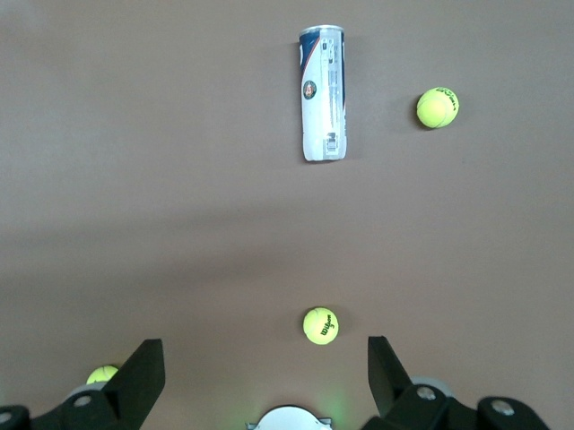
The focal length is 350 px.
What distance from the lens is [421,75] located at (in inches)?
24.22

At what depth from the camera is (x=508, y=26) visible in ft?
1.956

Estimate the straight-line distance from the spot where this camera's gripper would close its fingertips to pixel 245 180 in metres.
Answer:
0.514

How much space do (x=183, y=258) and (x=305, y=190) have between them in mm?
276

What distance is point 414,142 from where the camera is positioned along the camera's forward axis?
0.638 metres

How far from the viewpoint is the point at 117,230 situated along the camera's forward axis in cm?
67.8

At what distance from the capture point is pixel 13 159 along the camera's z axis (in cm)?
65.5

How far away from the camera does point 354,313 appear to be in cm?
70.3

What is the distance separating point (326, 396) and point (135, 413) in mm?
705

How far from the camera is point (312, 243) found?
67.7 centimetres

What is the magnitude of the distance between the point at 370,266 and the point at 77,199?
58.6 centimetres

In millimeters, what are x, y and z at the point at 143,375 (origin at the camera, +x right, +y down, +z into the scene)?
(-54, 59, 128)

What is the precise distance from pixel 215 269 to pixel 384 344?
0.585m

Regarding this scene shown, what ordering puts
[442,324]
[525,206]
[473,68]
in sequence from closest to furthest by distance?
1. [473,68]
2. [525,206]
3. [442,324]

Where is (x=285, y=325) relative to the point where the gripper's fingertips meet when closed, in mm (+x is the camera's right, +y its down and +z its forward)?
(4, 164, 547)

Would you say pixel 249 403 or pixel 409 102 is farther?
pixel 249 403

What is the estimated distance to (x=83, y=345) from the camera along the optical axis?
0.727 meters

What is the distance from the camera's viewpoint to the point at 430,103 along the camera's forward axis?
579 mm

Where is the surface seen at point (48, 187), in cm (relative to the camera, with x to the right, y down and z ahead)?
(-46.4, -5.6, 66.4)

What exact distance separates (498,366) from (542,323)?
12.5 centimetres

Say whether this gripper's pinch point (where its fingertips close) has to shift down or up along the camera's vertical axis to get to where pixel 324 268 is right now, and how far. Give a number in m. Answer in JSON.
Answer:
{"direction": "down", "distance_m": 0.043}

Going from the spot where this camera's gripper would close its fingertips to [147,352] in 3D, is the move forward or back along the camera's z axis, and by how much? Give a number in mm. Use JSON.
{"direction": "back", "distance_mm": 26}

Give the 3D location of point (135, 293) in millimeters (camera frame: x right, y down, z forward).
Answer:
(-312, 157, 703)

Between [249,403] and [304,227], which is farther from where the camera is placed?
[249,403]

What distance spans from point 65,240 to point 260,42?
537 millimetres

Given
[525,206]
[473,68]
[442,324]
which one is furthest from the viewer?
[442,324]

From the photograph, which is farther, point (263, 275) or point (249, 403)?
point (249, 403)
